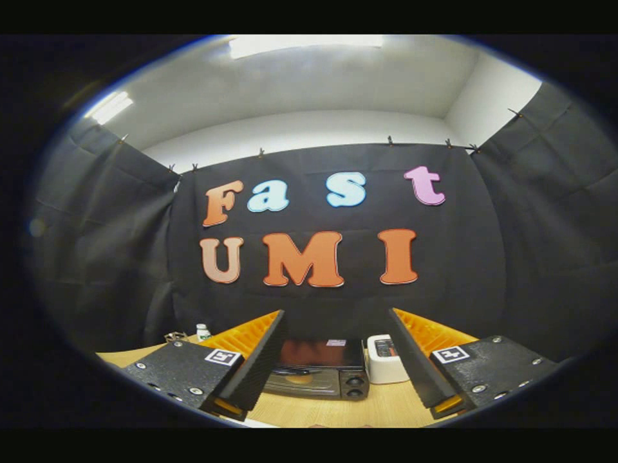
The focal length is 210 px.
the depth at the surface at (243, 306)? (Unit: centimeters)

Depth: 100.1 cm.

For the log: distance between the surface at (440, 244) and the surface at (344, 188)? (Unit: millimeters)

Estimated: 550 mm.

